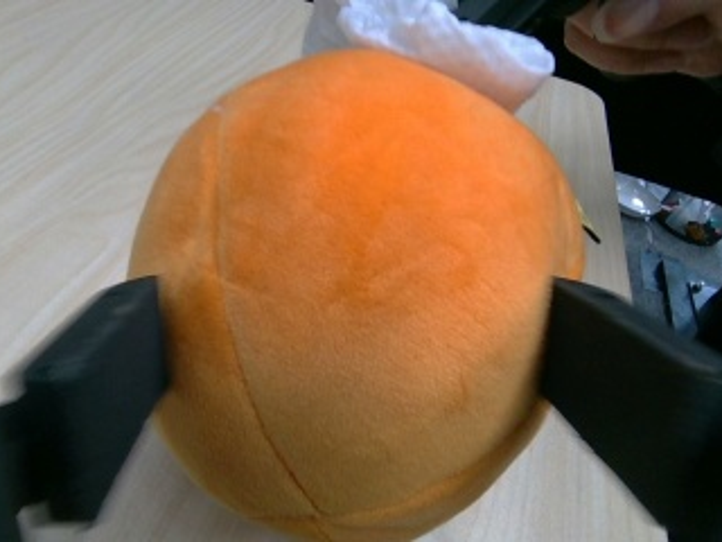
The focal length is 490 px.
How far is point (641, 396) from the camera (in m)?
0.069
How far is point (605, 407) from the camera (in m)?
0.076
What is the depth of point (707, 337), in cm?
38.2
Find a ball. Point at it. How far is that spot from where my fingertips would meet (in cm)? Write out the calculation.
Where the fingertips would meet: pixel (348, 303), depth ≈ 11.4 cm
Ball: pixel (348, 281), depth ≈ 8.0 cm
Forward = object depth − fingertip depth = 8.0 − 11.4 = -3.4 cm
Right of the fingertips ≈ -0.3 cm
Down from the fingertips ≈ -0.6 cm
Total distance = √(forward² + right² + down²) = √((-3.4)² + (-0.3)² + (-0.6)²) = 3.5 cm
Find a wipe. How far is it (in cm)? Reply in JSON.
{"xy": [438, 37], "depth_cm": 12.0}
